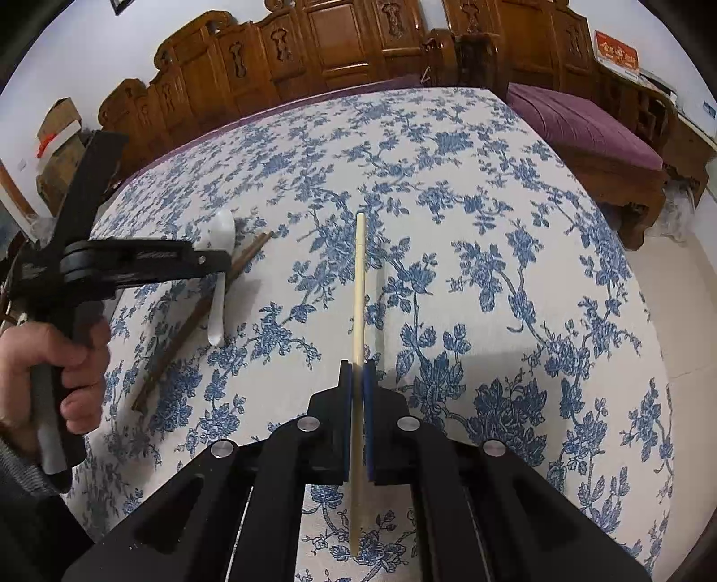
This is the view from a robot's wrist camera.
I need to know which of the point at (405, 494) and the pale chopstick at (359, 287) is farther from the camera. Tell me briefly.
The pale chopstick at (359, 287), it's more distant.
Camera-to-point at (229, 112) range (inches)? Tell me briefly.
Its depth is about 38.8 inches.
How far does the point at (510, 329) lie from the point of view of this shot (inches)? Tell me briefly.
The depth is 5.9 inches.
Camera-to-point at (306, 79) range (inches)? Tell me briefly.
It's about 34.2 inches away.
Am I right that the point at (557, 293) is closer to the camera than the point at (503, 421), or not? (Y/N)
N
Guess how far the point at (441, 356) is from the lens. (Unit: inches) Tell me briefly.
I'd say 6.0 inches.
